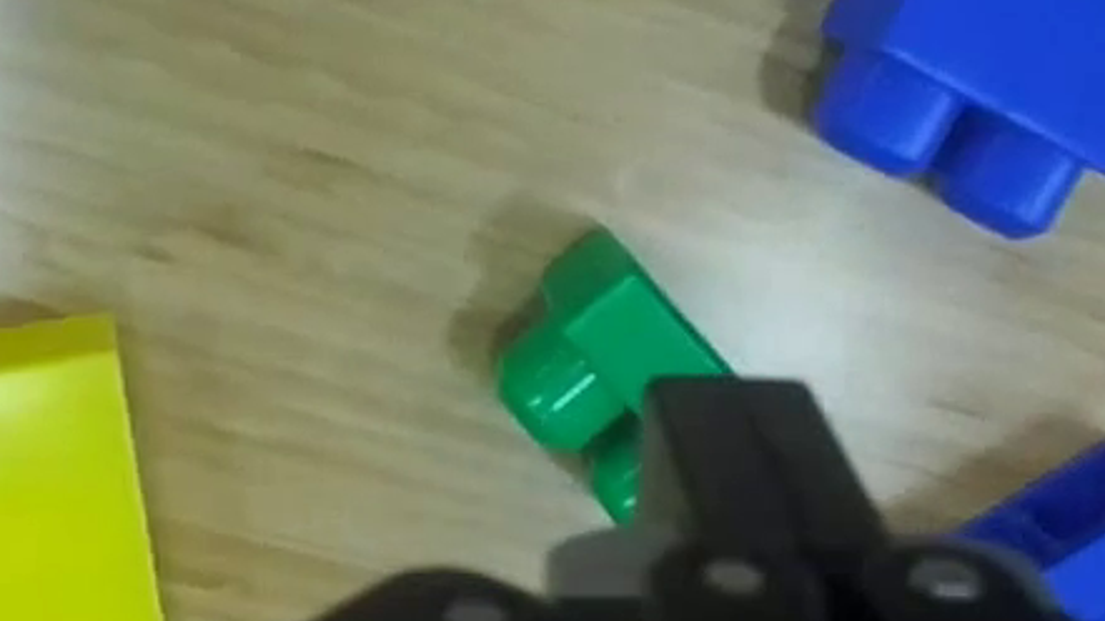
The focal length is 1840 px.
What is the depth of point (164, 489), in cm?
38.7
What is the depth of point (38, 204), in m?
0.37
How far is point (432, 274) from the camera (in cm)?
38.6
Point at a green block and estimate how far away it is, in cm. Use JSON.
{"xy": [632, 336], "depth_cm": 36.4}
